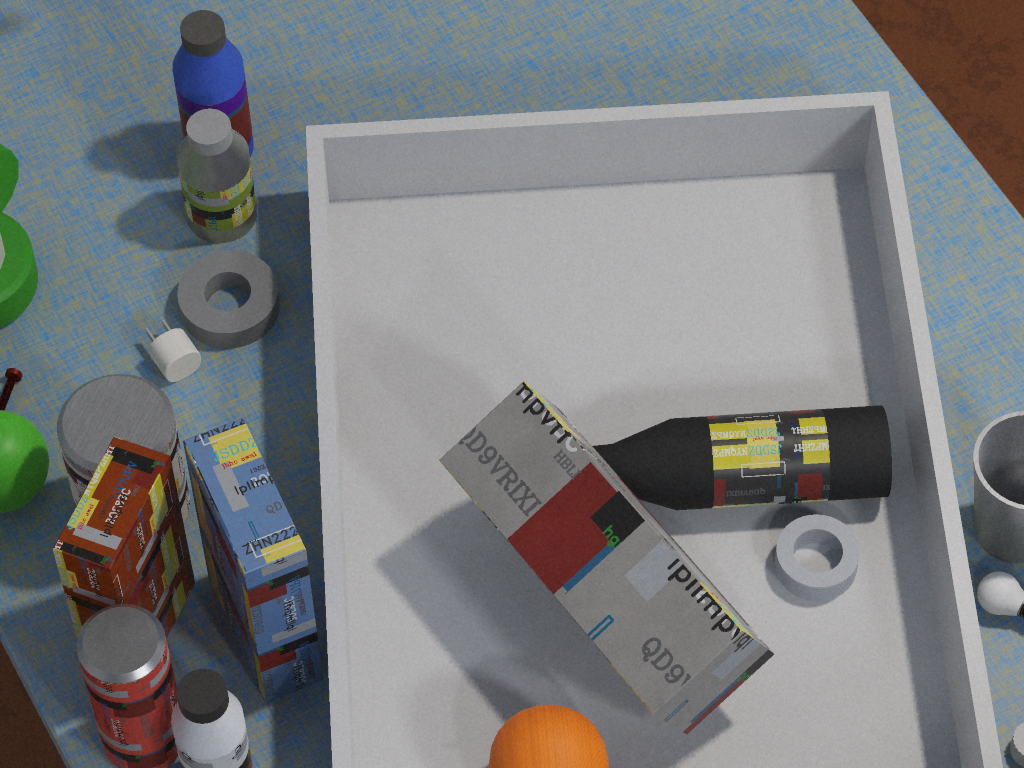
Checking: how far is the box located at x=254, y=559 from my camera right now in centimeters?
Maybe 180cm.
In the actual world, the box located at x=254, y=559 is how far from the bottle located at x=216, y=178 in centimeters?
The distance is about 36cm.
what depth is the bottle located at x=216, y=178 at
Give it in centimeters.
The bottle located at x=216, y=178 sits about 207cm away.
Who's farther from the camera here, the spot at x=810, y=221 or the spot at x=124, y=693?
I think the spot at x=810, y=221.
